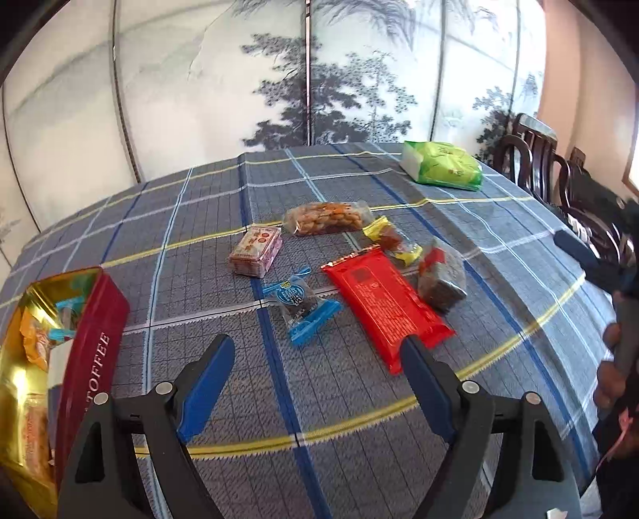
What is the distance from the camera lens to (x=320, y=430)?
5.02 inches

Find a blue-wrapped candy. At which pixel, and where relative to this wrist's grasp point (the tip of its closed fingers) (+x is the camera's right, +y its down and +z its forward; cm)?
(302, 306), offset (-1.1, -1.0, 4.3)

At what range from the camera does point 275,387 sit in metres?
0.148

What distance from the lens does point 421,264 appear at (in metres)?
0.206

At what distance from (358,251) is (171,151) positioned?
0.585 m

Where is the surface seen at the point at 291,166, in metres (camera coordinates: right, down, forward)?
(-0.047, -0.187, 0.410)

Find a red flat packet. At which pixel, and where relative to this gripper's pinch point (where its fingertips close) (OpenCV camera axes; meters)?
(383,304), offset (0.050, -0.010, 0.050)

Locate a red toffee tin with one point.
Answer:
(93,331)

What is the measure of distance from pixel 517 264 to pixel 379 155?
353 mm

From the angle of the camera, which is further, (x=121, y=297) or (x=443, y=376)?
(x=121, y=297)

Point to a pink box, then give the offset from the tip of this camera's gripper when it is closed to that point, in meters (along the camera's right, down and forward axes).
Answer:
(255,249), offset (-0.053, -0.053, 0.076)

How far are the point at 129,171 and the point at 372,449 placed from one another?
77.2 centimetres

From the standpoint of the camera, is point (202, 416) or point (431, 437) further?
point (431, 437)

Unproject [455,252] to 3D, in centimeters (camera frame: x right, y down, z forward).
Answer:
(12.8, -1.8, 20.4)

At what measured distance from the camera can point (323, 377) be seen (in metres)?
0.154

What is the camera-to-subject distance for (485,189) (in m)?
0.387

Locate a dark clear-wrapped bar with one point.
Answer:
[441, 276]

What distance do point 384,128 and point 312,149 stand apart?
359mm

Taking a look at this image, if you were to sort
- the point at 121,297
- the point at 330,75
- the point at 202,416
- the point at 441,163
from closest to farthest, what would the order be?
the point at 202,416 < the point at 121,297 < the point at 441,163 < the point at 330,75

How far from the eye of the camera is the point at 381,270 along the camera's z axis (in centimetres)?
20.7

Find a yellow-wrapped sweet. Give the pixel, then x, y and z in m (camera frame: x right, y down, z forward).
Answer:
(393,237), at (0.072, -0.032, 0.228)

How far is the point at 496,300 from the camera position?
196 mm

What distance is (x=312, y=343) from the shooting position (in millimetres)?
172
